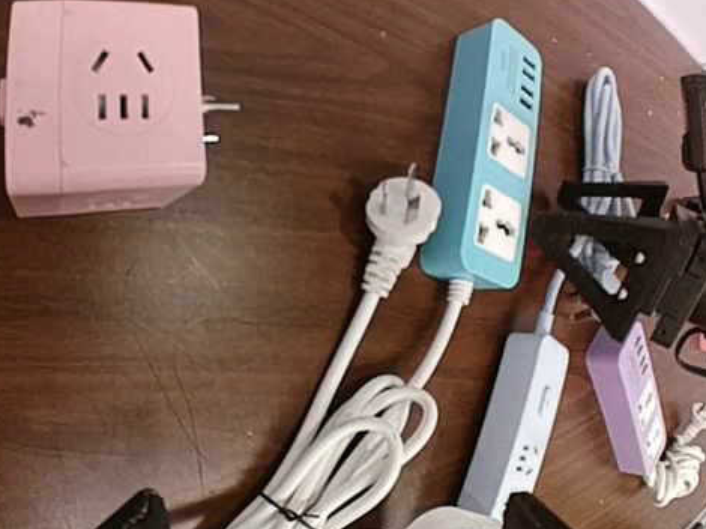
Prompt: The surface at (194, 241) vs the surface at (379, 134), which is nearer the lens?
Response: In this photo, of the surface at (194, 241) and the surface at (379, 134), the one closer to the camera is the surface at (194, 241).

Prompt: Can you estimate how far the surface at (173, 314) is from the surface at (526, 474)?
Response: The distance from the surface at (526, 474) to the surface at (173, 314) is 219 millimetres.

Prompt: Let me check the distance from the surface at (379, 134) to the surface at (509, 445).
Response: The surface at (509, 445) lies at a distance from the surface at (379, 134) of about 185 millimetres.

Prompt: Which of the surface at (552, 490) and the surface at (509, 445) is at the front, depth-wise?
Response: Of the surface at (552, 490) and the surface at (509, 445), the one in front from the camera's view is the surface at (509, 445).

